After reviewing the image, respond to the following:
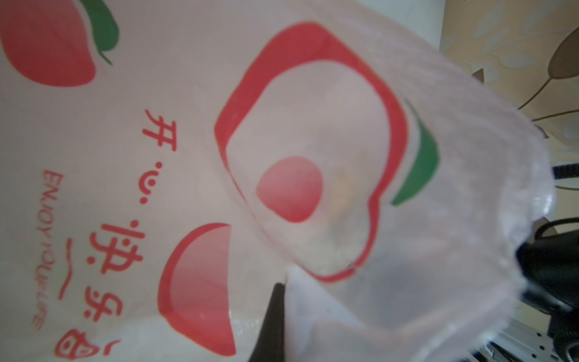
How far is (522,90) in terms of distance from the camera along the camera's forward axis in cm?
52.0

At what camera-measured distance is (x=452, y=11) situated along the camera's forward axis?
0.60 meters

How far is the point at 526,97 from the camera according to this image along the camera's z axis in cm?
51.7

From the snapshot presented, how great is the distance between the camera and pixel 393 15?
17.12 inches

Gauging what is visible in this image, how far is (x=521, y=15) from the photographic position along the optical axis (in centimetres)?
50.3

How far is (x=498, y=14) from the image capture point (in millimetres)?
532

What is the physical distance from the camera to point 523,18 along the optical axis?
0.50 m

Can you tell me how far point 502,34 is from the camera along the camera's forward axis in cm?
53.3
